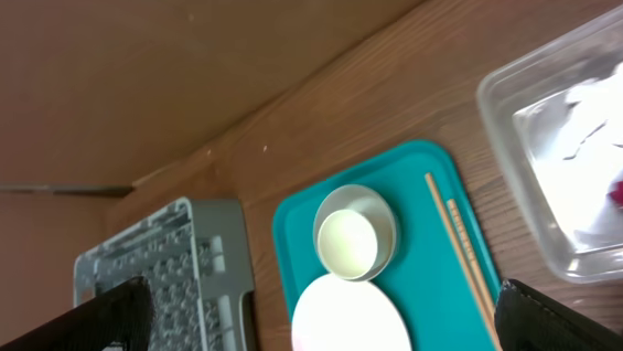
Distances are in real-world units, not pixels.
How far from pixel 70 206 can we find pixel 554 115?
43.36 inches

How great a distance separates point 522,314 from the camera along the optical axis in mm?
82

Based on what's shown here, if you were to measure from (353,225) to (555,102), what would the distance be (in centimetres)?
25.0

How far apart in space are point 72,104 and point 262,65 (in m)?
0.290

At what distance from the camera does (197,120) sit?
2.191 ft

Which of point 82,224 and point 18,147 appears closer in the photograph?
point 18,147

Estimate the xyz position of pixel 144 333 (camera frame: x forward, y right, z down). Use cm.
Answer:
(9.4, -4.3, 4.1)

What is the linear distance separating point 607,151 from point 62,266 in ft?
3.706

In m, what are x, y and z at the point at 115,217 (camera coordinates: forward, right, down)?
(0.996, -0.537, 0.116)

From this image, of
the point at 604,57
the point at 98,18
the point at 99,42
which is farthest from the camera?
the point at 99,42

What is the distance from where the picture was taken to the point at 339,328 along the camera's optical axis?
0.496m

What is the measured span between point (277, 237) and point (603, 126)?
17.46 inches

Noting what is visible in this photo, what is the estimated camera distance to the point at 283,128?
61.8 cm

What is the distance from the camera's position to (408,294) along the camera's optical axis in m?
0.447

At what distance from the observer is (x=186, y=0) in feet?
1.304

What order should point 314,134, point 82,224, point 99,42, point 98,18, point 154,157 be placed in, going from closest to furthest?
point 98,18 → point 99,42 → point 314,134 → point 154,157 → point 82,224

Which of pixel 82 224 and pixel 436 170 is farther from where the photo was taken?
pixel 82 224

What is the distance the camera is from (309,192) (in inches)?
21.79

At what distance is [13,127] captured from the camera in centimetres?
56.9

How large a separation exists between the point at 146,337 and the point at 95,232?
1.076 m

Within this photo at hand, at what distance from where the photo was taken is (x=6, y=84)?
1.536 feet

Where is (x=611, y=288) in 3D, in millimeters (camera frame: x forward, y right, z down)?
(325, 280, 106)

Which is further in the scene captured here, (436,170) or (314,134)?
(314,134)
